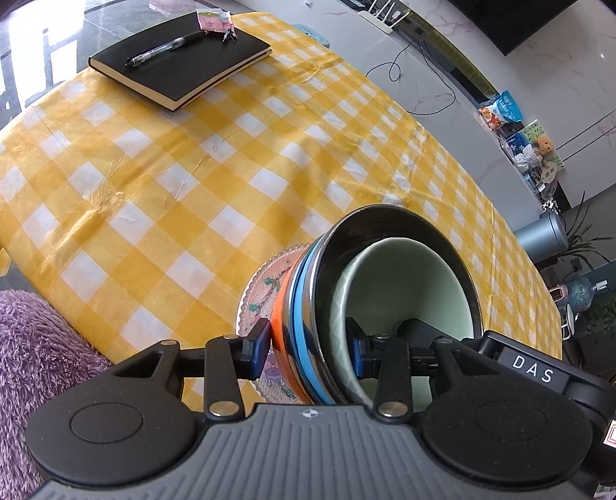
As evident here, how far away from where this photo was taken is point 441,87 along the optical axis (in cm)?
114.5

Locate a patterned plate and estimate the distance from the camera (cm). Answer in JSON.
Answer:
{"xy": [262, 292], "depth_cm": 20.3}

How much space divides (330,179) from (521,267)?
52.3 cm

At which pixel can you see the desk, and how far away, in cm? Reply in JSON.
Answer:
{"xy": [162, 185], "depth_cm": 20.7}

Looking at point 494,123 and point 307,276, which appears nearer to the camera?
point 307,276

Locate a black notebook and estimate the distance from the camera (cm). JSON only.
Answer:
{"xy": [181, 65], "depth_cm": 23.2}

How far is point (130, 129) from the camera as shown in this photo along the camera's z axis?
0.676 feet

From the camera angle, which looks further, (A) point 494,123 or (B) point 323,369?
(A) point 494,123

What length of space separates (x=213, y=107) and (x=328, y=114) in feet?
0.51

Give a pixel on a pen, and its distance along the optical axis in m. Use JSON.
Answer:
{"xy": [166, 48], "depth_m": 0.224}

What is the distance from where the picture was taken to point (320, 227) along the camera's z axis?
26.9 cm

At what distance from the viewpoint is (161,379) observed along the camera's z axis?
69 mm

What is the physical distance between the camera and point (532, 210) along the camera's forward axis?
1.36m

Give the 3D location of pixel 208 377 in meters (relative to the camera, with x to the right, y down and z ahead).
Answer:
(-0.028, 0.034, 0.073)

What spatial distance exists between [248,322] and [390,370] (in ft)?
0.42

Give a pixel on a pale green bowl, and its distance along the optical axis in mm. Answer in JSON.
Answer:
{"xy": [408, 285], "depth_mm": 162}

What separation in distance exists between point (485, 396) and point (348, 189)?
275 millimetres

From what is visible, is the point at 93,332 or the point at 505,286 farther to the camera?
the point at 505,286

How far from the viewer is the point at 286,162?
27.5 cm

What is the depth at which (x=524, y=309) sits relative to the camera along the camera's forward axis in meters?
0.46

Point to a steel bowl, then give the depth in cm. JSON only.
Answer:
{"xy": [400, 231], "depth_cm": 15.6}

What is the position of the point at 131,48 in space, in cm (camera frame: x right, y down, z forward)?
(-19.4, -22.8, 20.6)

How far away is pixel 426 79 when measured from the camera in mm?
1150
